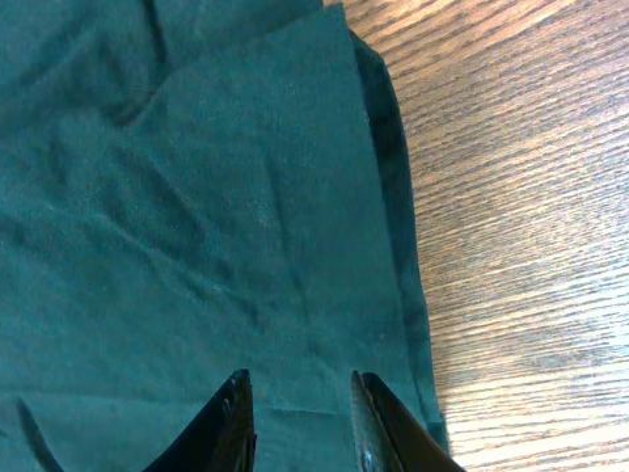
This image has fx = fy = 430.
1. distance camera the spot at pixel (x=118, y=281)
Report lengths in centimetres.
Its depth is about 17.0 cm.
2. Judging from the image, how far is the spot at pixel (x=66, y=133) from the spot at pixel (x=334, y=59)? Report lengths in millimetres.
They're about 109 mm apart.
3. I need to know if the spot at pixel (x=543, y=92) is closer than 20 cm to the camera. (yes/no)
Yes.
